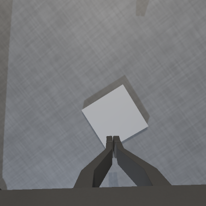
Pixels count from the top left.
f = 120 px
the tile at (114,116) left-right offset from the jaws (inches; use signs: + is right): +0.5
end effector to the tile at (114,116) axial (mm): 90
